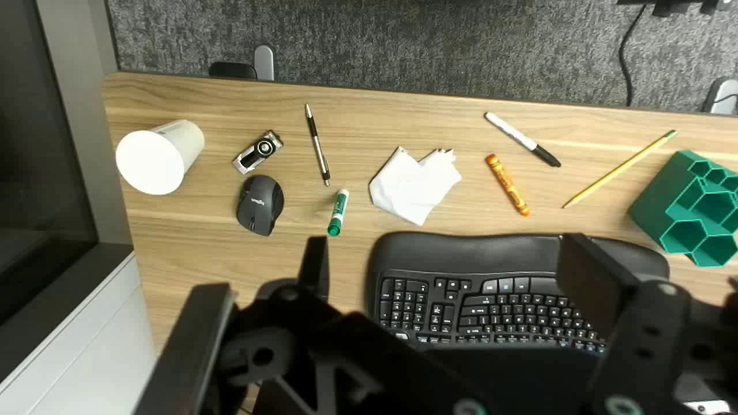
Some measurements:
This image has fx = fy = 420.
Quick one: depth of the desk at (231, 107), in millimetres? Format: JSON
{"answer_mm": 622}
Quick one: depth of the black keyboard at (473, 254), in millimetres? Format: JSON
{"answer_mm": 686}
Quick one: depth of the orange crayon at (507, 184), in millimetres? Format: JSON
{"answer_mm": 643}
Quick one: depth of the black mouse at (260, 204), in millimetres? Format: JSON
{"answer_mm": 649}
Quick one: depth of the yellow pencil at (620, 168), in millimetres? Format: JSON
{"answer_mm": 630}
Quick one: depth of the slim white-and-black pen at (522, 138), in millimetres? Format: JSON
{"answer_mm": 613}
